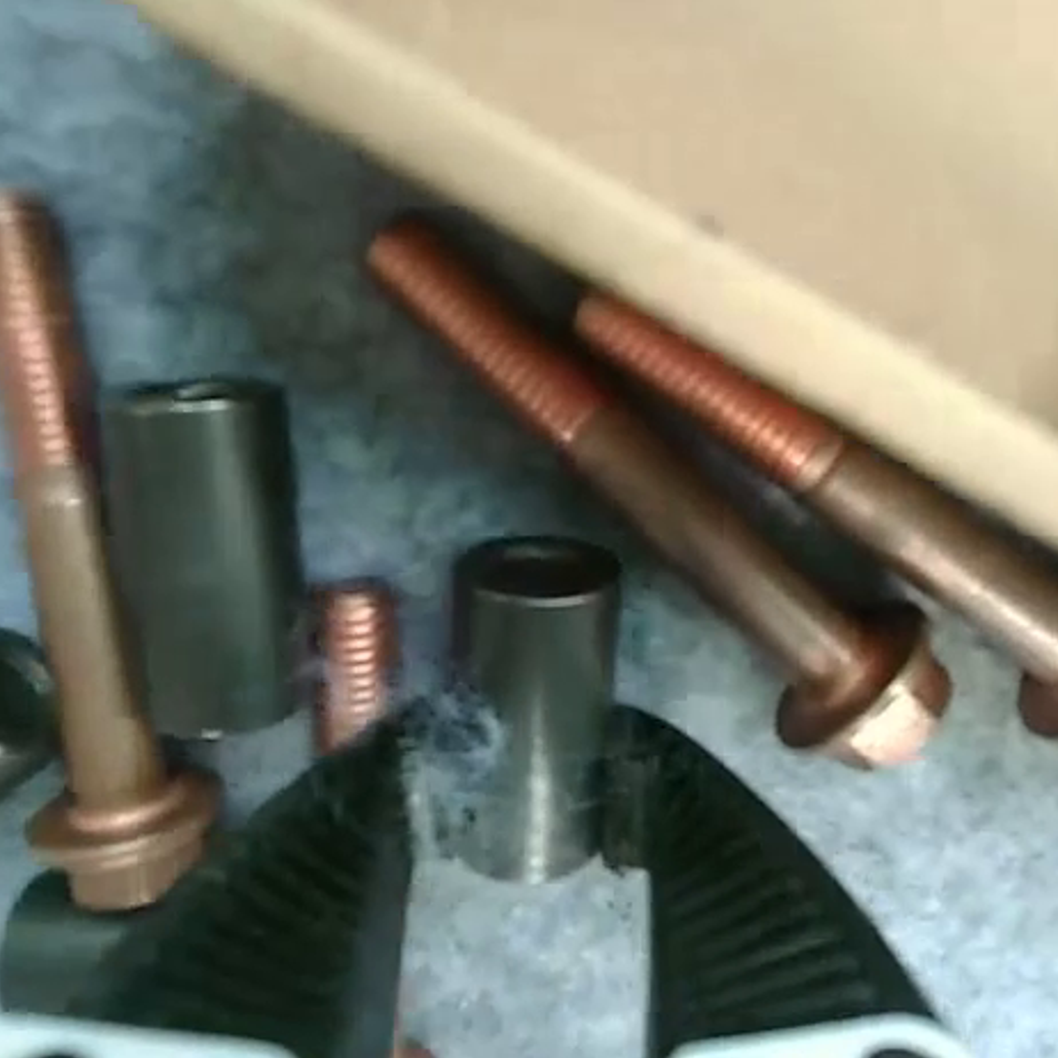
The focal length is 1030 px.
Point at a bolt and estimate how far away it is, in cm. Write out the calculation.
Position in the image: (124, 827)
Opposite edges: (63, 259), (132, 906)
Size in the image = √((132 - 63)² + (906 - 259)²) = 651 px
True size ≈ 6.8 cm
Depth = focal length · true size / size in the image = 1030 · 6.8 / 651 = 10.8 cm
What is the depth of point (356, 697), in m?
0.112
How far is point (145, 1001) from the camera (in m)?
0.077
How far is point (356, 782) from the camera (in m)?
0.103
